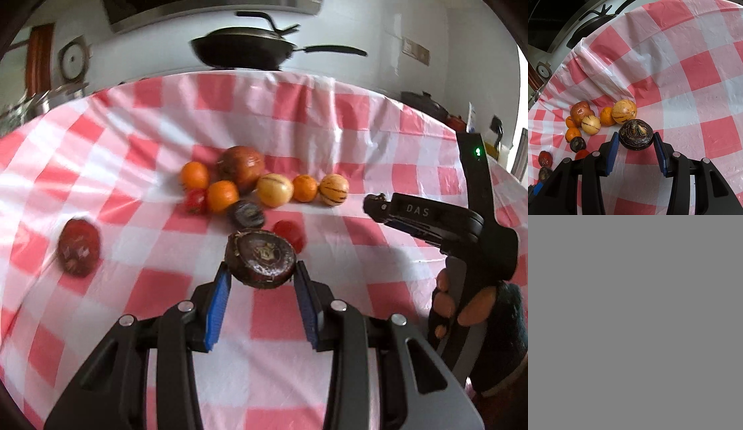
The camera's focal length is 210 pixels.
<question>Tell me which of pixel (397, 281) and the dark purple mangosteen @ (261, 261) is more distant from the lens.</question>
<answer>Pixel (397, 281)</answer>
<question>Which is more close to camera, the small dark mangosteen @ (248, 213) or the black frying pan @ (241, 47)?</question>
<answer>The small dark mangosteen</answer>
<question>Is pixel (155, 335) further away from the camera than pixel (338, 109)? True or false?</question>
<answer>False</answer>
